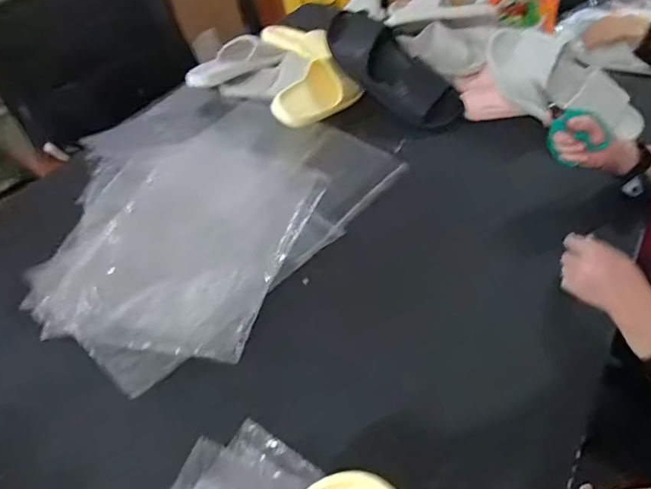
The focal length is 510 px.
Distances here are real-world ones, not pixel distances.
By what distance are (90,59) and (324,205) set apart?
33.25 inches

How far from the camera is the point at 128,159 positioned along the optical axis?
0.99 metres

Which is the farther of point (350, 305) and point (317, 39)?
point (317, 39)

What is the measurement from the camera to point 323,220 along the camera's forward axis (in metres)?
0.85

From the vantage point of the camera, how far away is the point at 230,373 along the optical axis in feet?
2.45

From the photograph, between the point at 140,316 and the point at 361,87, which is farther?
the point at 361,87

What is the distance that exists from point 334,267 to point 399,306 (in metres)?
0.12

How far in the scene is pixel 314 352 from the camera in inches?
30.89

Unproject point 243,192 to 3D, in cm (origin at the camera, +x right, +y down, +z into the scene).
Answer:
(-14.0, -8.9, 88.5)

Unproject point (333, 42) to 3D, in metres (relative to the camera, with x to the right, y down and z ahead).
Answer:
(0.017, -0.418, 1.044)

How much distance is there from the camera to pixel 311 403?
76.6 centimetres

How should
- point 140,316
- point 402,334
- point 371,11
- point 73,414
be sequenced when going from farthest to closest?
point 371,11 > point 402,334 > point 140,316 > point 73,414

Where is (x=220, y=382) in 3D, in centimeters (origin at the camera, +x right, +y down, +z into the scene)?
(-14.9, 19.7, 74.2)

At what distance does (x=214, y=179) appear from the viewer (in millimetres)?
918

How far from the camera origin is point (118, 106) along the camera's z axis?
1398mm

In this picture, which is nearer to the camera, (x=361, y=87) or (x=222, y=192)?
(x=222, y=192)

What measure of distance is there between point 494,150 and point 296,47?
50.2 centimetres

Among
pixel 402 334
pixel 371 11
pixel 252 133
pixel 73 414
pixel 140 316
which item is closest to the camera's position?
pixel 73 414

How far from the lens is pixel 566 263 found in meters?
0.69

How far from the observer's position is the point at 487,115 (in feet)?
3.37

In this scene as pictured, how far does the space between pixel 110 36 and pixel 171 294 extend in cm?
88.3

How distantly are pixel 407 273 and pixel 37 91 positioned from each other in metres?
1.03

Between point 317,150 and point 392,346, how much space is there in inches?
14.93
